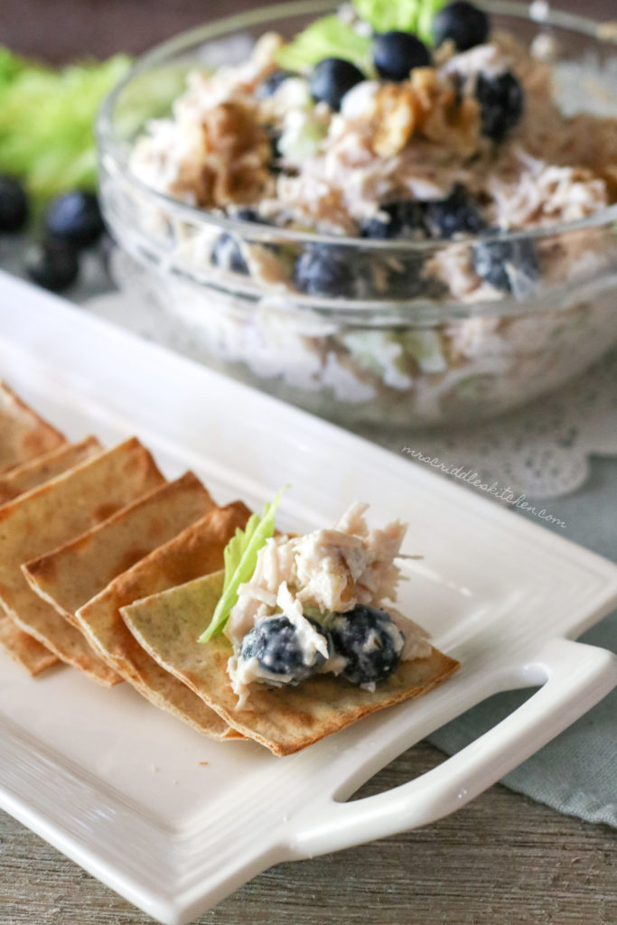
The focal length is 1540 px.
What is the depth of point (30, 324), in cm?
42.1
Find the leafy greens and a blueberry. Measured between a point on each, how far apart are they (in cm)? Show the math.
Leafy greens: pixel (240, 564), depth ≈ 30.5 cm
Blueberry: pixel (282, 649), depth ≈ 28.8 cm
Offset across the image ≈ 1.7 cm
Depth offset = 30.5 - 28.8 = 1.7 cm
Total distance = √(offset across the image² + depth offset²) = √(1.7² + 1.7²) = 2.4 cm
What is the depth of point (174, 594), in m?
0.305
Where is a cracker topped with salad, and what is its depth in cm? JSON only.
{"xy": [294, 631], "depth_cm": 28.9}
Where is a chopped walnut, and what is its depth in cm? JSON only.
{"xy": [425, 115], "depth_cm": 38.8}
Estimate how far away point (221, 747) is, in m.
0.296
